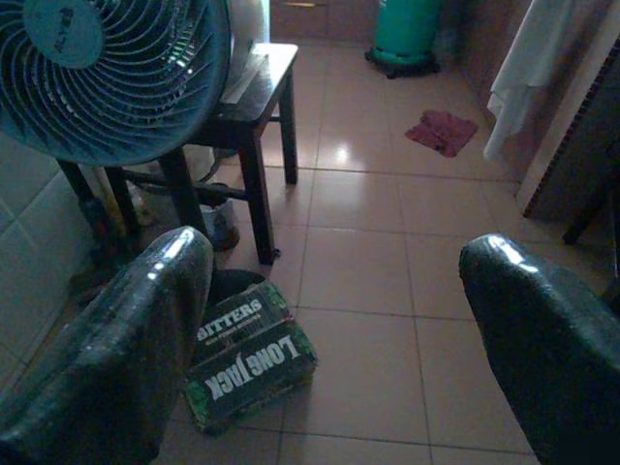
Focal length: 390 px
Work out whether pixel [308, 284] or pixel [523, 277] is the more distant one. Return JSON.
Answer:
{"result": "pixel [308, 284]"}
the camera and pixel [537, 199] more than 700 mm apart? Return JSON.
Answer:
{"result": true}
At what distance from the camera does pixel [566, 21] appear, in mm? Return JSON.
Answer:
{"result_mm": 920}
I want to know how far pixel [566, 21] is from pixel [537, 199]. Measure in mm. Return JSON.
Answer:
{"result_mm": 426}
